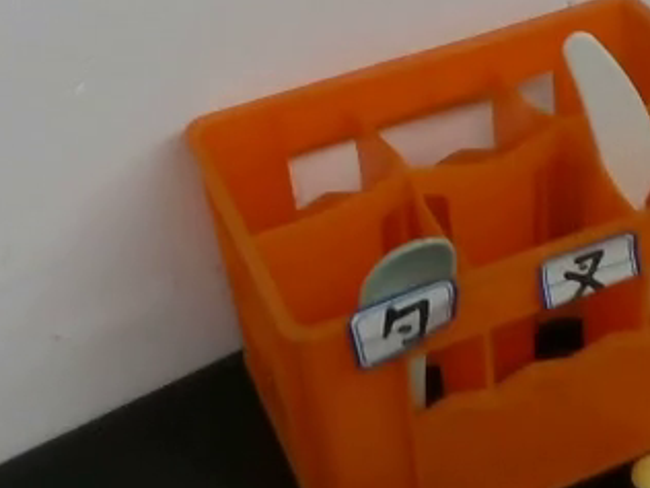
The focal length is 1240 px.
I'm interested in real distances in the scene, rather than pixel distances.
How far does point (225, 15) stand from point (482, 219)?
0.432ft

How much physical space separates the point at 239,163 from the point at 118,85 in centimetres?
5.9

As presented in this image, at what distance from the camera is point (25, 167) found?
467 millimetres

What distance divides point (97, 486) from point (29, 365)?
0.182 ft

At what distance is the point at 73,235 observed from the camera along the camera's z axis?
0.492m

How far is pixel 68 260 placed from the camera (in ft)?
1.633

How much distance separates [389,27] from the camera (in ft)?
1.680

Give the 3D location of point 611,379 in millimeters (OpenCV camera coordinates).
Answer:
(105, 50, 453)

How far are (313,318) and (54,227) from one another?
0.344 feet

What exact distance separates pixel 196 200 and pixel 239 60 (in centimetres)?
6.3

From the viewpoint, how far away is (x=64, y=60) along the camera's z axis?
0.452 meters

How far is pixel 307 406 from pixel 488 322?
6.5cm

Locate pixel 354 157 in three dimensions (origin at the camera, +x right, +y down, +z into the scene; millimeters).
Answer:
(12, -37, 526)

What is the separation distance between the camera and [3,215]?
0.474 metres

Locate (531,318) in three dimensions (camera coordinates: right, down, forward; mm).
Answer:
(71, 26, 425)

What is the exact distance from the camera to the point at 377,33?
510mm

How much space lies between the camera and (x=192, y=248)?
524mm

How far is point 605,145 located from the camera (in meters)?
0.469
